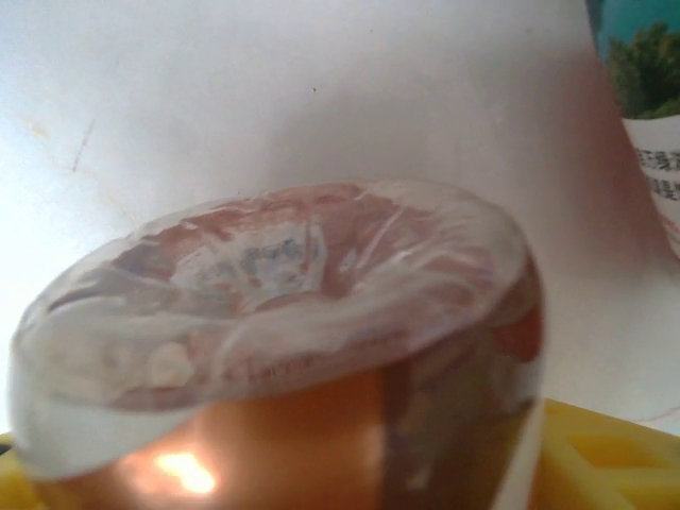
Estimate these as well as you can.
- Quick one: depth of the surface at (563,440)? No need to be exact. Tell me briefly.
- The camera is 7 centimetres from the surface at (563,440).
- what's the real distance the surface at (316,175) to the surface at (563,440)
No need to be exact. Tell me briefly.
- Around 7 centimetres, point to point.
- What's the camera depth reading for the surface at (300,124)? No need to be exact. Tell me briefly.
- Maybe 8 centimetres.
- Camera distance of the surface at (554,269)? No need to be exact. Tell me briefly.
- 9 centimetres, roughly.
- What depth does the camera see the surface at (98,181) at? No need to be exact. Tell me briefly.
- It's about 9 centimetres away.
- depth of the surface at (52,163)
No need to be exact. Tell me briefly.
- I'd estimate 9 centimetres.
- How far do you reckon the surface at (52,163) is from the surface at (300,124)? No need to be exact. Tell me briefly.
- I'd say 5 centimetres.
